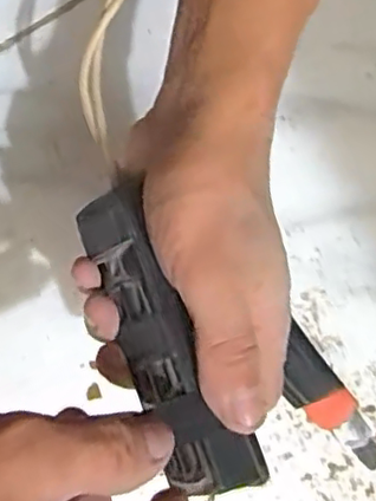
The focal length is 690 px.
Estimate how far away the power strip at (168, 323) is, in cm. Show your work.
Endpoints: (112, 187), (224, 493)
Real size ≈ 13.9 cm
Apparent size = sqrt((224 - 112)^2 + (493 - 187)^2) = 326 px
Depth = focal length * real size / apparent size = 690 * 13.9 / 326 = 29.4 cm
